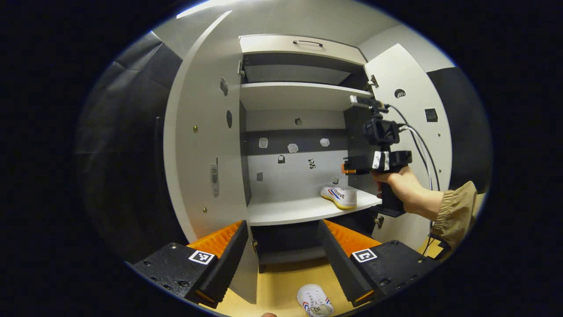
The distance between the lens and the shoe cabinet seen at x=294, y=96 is 19.1 in.
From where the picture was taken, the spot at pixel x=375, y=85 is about 14.9 in away.
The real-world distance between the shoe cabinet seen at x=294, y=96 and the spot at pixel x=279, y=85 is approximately 4.4 in.
